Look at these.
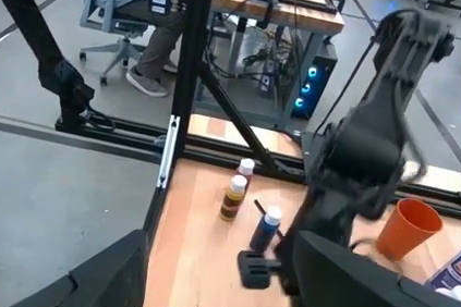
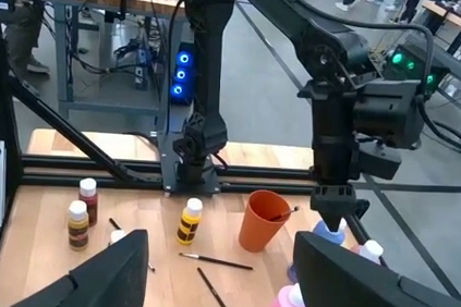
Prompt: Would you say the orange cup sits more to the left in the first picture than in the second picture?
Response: no

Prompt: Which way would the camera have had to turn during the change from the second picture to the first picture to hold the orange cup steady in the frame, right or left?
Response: right

